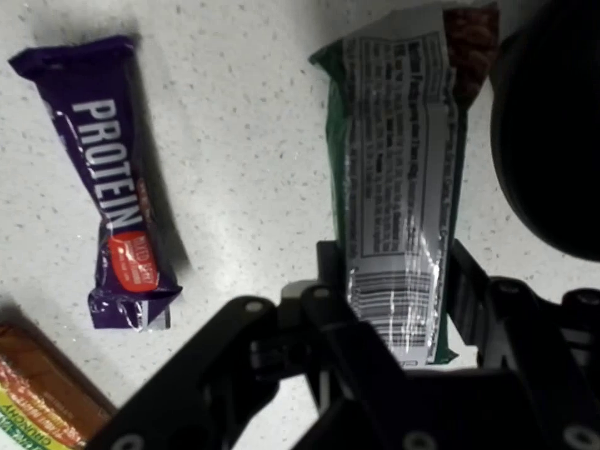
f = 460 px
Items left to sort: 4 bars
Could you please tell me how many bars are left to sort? 4 bars
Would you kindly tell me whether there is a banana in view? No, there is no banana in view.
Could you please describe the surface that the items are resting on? They are resting on a pale, whitish surface with small dark speckles.
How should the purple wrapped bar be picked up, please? Gently, without crushing it.
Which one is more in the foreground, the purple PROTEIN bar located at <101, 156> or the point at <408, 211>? The point at <408, 211>.
